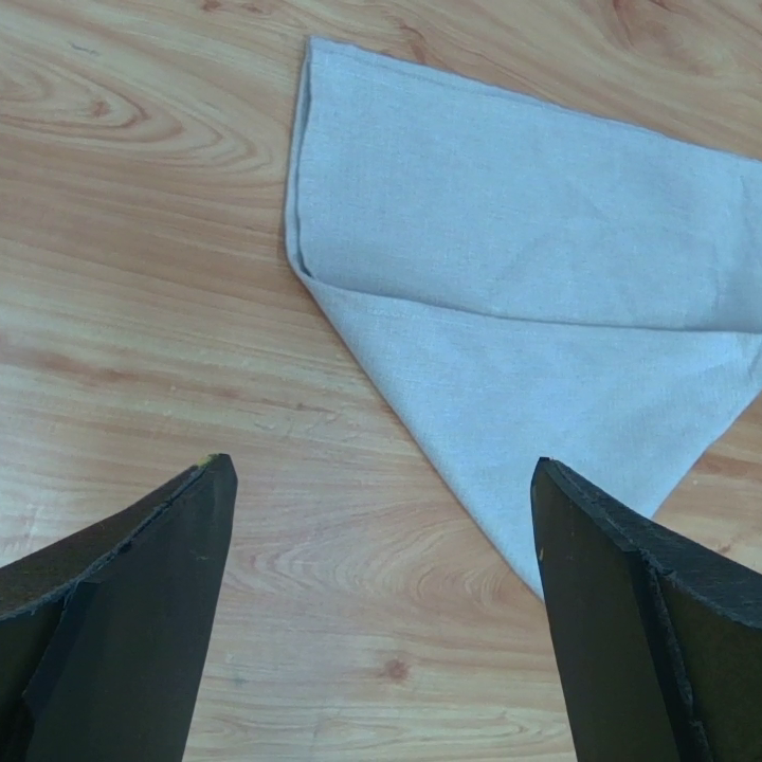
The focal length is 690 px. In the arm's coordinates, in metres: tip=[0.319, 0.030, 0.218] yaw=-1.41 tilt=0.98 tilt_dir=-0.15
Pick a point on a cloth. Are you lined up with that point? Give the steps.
Cloth: pixel (524, 410)
Spot straight below the gripper: (211, 437)
Offset right in the picture ~ 0.187 m
Offset up in the picture ~ 0.014 m
Picture right, in the arm's axes = (cos(yaw), sin(yaw)) = (cos(-1.41), sin(-1.41)) = (0.160, -0.987)
Picture up, in the arm's axes = (-sin(yaw), cos(yaw)) = (0.987, 0.160)
Move = offset right * picture right + offset up * picture up = 0.187 * (0.160, -0.987) + 0.014 * (0.987, 0.160) = (0.044, -0.182) m
Target = tip + move = (0.319, 0.030) + (0.044, -0.182) = (0.363, -0.152) m
Distance to move = sqrt(0.044**2 + (-0.182)**2) = 0.187 m
Lined up (within 0.02 m)? 0.187 >= 0.02, so no
